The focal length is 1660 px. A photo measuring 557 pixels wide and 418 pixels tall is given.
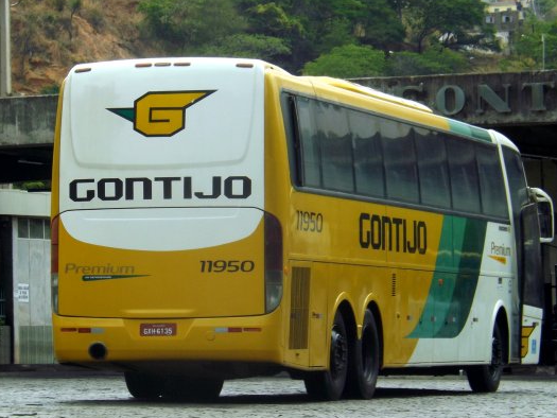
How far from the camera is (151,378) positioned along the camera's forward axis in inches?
699

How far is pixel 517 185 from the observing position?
2287cm

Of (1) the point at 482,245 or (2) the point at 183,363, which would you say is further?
(1) the point at 482,245

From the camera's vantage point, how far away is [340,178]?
56.1 ft

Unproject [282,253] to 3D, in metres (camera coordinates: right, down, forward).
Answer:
(0.04, 0.42, 15.68)

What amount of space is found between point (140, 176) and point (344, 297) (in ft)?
8.42

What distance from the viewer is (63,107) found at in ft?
54.4

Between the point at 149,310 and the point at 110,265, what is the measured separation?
0.59 meters

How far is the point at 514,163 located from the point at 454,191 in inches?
117

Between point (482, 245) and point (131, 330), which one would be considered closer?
point (131, 330)

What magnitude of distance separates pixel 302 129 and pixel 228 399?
10.7 ft

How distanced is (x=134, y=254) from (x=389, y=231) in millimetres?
3589

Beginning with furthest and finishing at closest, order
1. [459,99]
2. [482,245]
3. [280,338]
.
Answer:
[459,99] → [482,245] → [280,338]

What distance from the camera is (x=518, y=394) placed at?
67.1 feet

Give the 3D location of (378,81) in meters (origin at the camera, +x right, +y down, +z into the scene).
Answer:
(1.67, -2.14, 27.81)

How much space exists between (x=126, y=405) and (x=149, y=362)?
47 centimetres

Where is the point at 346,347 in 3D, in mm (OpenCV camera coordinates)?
(702, 1431, 17191)

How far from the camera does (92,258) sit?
16102 millimetres

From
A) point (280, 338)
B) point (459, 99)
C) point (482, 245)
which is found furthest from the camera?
point (459, 99)

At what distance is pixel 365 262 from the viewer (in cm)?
1772

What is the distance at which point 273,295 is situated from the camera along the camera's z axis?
1567 centimetres

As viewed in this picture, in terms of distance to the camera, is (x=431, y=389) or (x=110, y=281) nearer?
(x=110, y=281)

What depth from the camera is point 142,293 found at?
52.1ft
